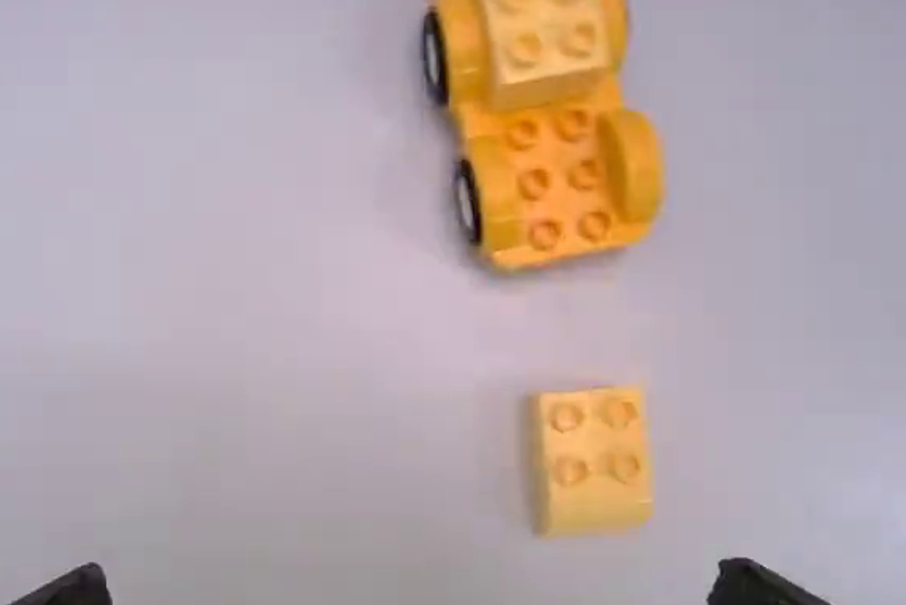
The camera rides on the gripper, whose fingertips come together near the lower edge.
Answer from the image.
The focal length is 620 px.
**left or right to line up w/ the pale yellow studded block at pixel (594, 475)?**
Right

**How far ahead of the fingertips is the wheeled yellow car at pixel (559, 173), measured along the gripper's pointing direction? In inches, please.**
5.0 in

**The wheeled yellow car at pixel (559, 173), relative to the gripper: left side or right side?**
Right

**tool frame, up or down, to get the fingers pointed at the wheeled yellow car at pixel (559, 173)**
Up

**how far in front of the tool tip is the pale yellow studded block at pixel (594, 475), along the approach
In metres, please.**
0.089 m

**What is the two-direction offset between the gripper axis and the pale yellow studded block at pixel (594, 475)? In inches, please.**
Right 2.2 in / down 1.6 in

